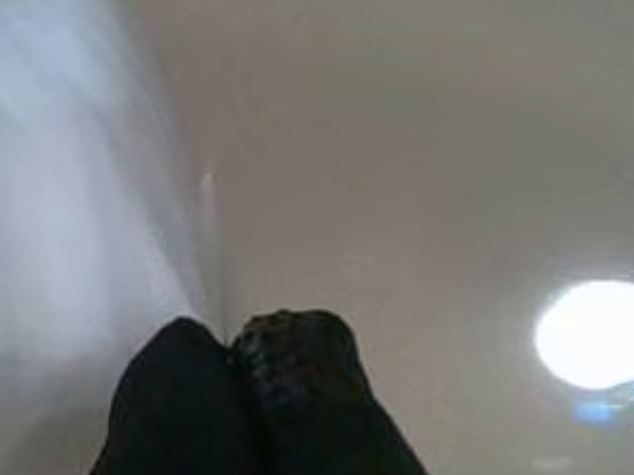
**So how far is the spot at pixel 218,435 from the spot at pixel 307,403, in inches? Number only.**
0.3

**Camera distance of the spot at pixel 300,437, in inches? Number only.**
2.9

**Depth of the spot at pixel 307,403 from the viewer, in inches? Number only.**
3.1

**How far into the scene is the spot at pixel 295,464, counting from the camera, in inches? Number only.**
2.7

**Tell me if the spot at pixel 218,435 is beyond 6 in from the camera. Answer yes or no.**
No

